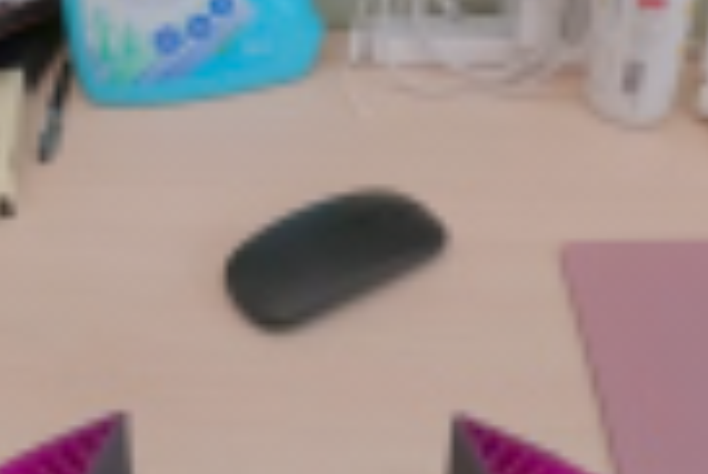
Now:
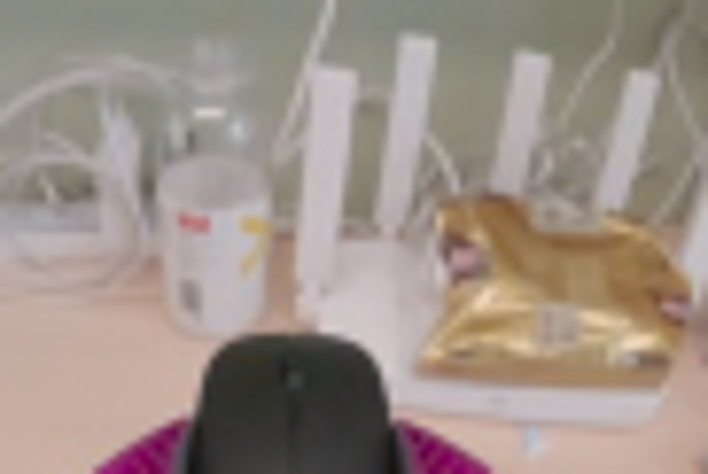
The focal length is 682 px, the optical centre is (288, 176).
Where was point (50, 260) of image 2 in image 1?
[452, 64]
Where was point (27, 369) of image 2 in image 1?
[479, 149]
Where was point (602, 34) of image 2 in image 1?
out of view
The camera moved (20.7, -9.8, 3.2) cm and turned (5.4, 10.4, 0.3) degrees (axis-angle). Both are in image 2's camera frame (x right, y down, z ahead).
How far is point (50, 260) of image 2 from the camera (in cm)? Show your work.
In image 1: (452, 64)
Lens distortion: too large to triangulate
Depth by eye ≈ 48.2 cm
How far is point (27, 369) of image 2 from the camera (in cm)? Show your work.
In image 1: (479, 149)
Lens distortion: too large to triangulate
Depth by eye ≈ 39.4 cm
